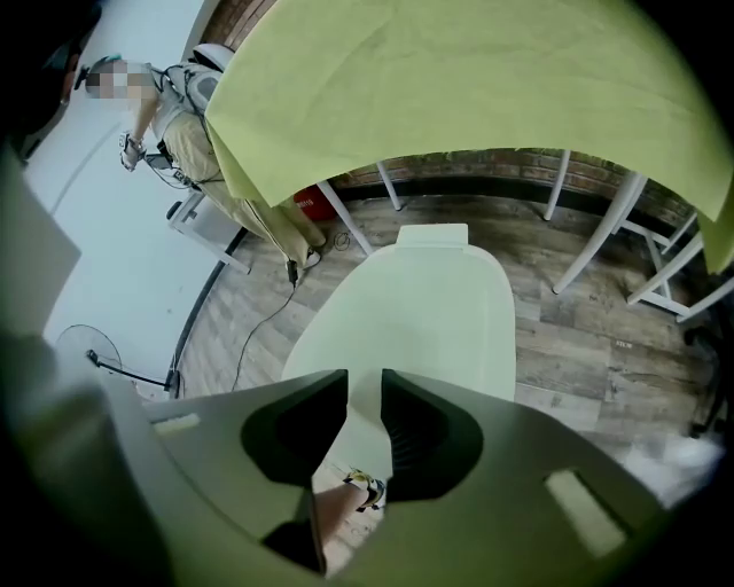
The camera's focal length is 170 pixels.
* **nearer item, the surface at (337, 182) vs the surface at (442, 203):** the surface at (442, 203)
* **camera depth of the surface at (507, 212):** 59.4 cm
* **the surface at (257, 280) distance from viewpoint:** 117.4 cm
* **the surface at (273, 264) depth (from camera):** 117.0 cm
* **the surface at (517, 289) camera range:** 46.8 cm
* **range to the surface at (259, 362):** 79.5 cm
